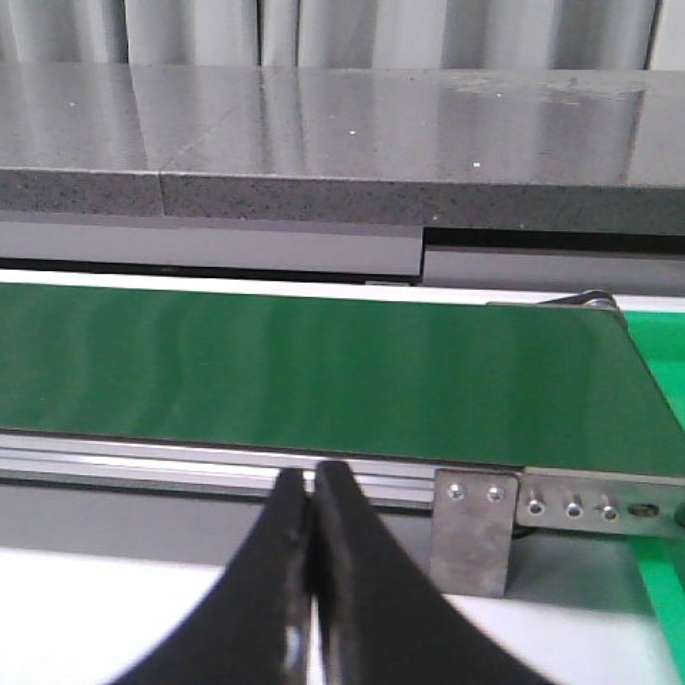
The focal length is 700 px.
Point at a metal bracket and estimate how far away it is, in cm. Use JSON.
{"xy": [474, 507], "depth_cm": 29.7}
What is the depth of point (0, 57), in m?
1.267
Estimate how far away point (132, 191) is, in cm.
60.0
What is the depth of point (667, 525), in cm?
28.4
